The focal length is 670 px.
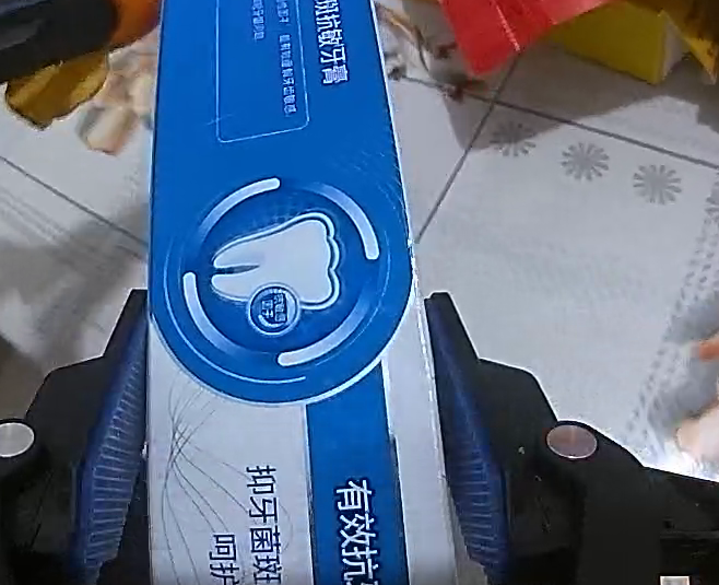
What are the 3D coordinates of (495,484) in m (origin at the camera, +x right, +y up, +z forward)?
(0.017, -0.024, 0.080)

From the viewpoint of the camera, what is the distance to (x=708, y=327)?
170mm

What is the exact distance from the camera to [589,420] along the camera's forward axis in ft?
0.559

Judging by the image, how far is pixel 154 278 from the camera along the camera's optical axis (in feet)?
0.358

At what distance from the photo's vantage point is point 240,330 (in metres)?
0.105

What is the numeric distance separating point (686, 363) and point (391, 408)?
0.109 meters

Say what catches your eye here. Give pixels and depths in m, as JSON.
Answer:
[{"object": "flowered table", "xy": [585, 260], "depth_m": 0.190}]

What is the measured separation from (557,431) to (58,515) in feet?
0.203

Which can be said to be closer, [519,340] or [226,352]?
[226,352]

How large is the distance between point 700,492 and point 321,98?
0.089 m

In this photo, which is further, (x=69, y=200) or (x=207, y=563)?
(x=69, y=200)

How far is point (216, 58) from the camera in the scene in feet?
0.401

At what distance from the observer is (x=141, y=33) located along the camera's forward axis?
0.162 m

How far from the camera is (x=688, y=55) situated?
0.680 ft

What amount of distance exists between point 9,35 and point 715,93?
0.711ft

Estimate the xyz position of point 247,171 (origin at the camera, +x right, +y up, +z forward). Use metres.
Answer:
(-0.019, 0.021, 0.113)

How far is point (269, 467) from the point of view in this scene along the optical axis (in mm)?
97

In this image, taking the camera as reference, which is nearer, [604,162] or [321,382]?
[321,382]
